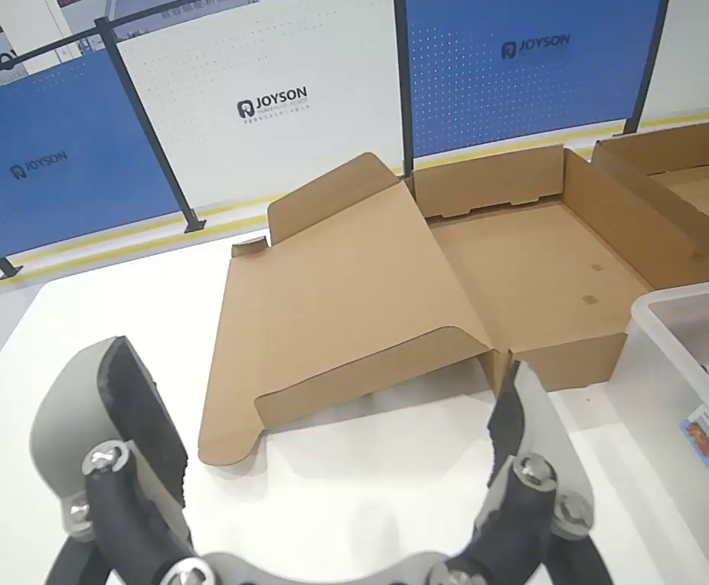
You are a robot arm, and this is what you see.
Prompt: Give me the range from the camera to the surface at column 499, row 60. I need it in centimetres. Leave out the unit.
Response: 228

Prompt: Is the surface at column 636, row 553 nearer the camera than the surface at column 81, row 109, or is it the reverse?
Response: surface at column 636, row 553

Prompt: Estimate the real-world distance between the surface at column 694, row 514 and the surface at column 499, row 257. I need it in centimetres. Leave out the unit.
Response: 31

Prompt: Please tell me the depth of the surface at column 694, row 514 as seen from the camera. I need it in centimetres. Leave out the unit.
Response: 22

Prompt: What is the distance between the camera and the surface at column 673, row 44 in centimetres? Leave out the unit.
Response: 230

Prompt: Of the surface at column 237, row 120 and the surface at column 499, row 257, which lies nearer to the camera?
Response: surface at column 499, row 257

